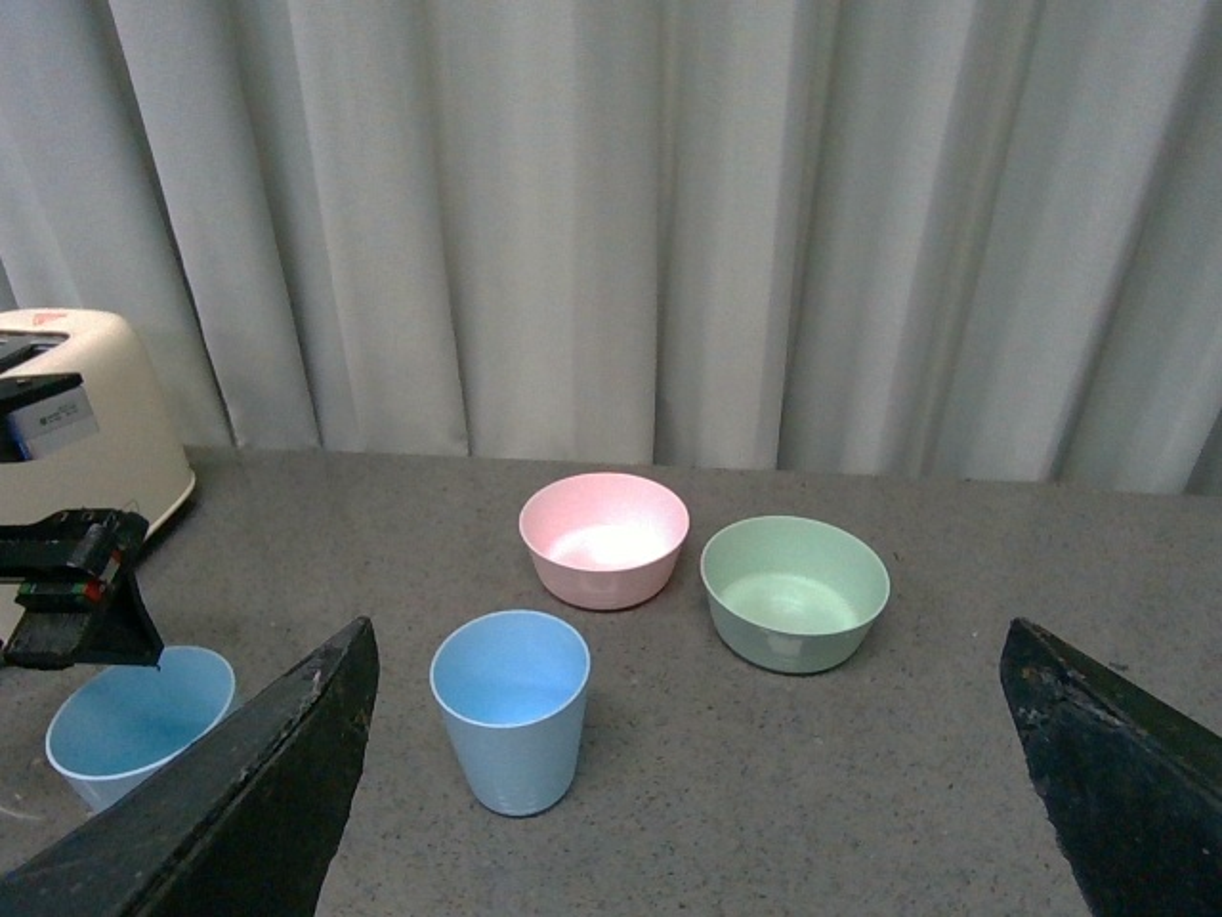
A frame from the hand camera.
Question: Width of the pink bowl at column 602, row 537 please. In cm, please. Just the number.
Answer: 11.3

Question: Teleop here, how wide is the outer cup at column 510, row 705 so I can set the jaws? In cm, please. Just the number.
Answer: 7.2

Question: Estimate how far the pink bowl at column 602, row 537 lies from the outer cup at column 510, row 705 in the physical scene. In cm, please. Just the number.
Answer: 19.1

